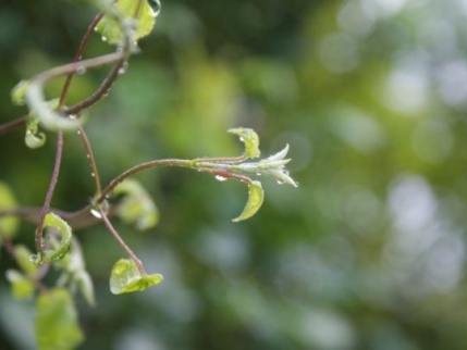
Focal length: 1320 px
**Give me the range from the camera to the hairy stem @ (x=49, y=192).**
It's roughly 36.6 cm from the lens.

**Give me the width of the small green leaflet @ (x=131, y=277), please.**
Approximately 0.9 cm.

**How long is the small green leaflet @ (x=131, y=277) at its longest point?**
1.5 cm or so.

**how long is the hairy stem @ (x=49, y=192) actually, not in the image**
I'd put the hairy stem @ (x=49, y=192) at 3.4 cm.

